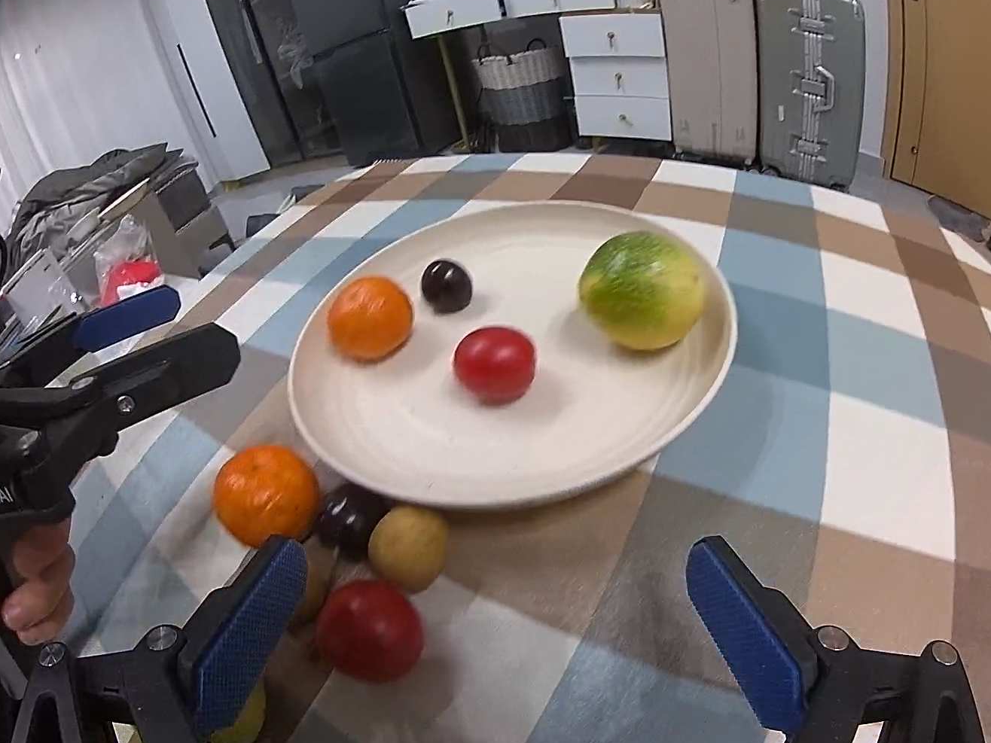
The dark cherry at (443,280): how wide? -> 1.1 inches
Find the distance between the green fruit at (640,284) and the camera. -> 7.1 inches
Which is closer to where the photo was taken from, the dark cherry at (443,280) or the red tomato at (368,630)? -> the red tomato
